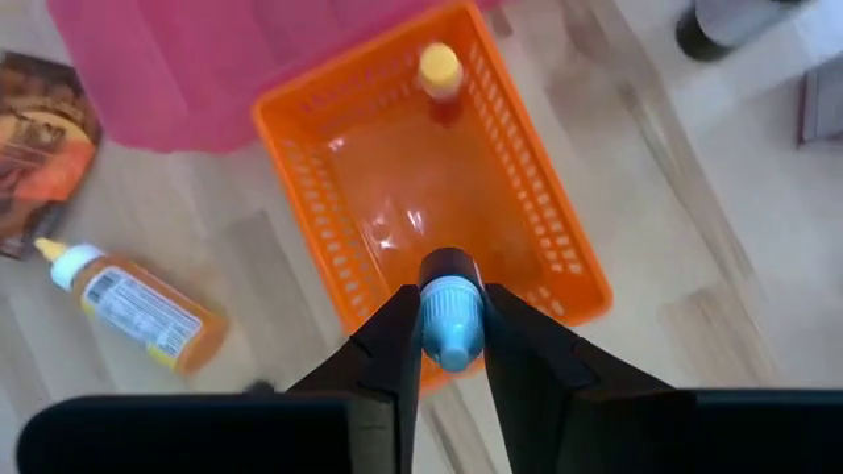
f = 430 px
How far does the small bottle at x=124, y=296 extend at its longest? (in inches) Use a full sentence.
The actual length of the small bottle at x=124, y=296 is close to 4.9 in.
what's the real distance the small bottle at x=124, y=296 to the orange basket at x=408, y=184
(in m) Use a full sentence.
The estimated distance from the orange basket at x=408, y=184 to the small bottle at x=124, y=296 is 0.166 m.
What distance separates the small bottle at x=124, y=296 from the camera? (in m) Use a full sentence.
From the lens, the small bottle at x=124, y=296 is about 0.229 m away.
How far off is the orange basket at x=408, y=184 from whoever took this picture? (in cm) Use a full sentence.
Measured from the camera, the orange basket at x=408, y=184 is 24.4 cm away.
